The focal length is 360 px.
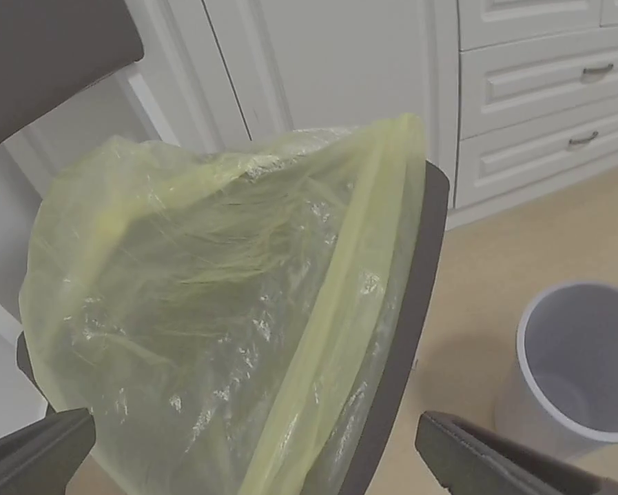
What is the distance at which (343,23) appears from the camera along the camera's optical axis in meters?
0.494

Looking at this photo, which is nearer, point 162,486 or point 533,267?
point 162,486

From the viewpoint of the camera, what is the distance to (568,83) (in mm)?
666

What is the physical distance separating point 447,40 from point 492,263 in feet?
1.614

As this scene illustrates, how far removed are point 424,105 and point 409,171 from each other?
0.382 meters

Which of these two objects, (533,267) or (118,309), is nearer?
(118,309)

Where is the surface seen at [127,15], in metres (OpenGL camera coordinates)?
(-0.227, 0.303, -0.372)

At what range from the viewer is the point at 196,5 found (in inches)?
16.56

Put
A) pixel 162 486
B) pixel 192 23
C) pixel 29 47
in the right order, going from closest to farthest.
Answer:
1. pixel 162 486
2. pixel 29 47
3. pixel 192 23

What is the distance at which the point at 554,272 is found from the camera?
0.737 m

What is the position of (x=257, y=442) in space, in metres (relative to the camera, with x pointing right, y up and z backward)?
(-0.021, -0.089, -0.149)

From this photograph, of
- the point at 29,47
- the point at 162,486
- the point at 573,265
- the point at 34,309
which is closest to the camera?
the point at 162,486

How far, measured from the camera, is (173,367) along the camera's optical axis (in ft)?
0.585

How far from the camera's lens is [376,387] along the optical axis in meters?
0.208

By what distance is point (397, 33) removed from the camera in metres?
0.523

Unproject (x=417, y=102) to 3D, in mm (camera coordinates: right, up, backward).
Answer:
(201, 260, -617)

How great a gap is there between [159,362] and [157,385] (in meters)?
0.014

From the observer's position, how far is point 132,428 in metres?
0.159

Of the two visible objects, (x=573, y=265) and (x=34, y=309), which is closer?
(x=34, y=309)

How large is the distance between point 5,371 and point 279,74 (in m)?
0.764

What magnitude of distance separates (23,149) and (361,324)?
606 millimetres

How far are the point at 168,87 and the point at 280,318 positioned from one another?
17.59 inches

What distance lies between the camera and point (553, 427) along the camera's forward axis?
351mm
